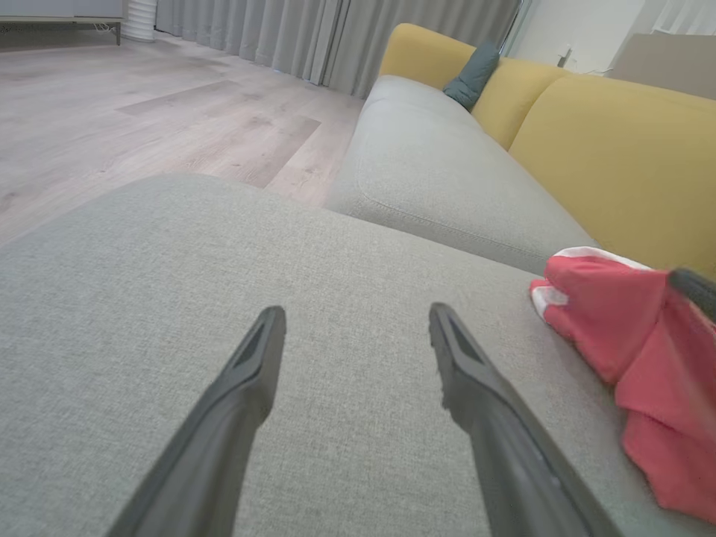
Depth to the garment, please. I need it in centimetres. It may not be in the frame, in which case answer 'skip'. -> 24.4 cm or so.
Pixel (579, 335) or pixel (331, 139): which one is nearer the camera? -> Pixel (579, 335).
